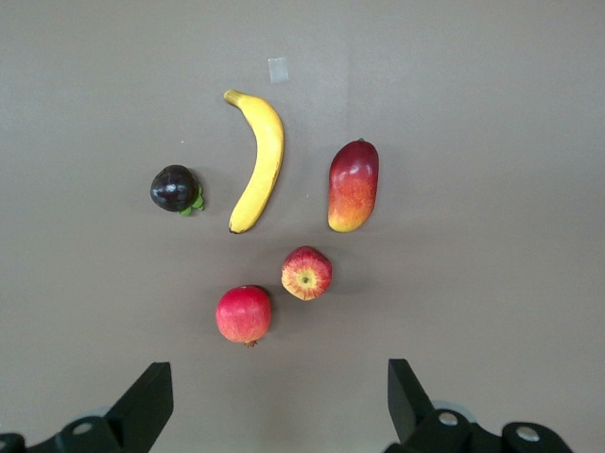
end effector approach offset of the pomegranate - 32 cm.
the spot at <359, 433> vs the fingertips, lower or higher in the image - Lower.
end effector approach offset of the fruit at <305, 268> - 31 cm.
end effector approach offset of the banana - 32 cm.
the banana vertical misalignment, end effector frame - Up by 18 cm.
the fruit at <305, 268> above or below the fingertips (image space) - Above.
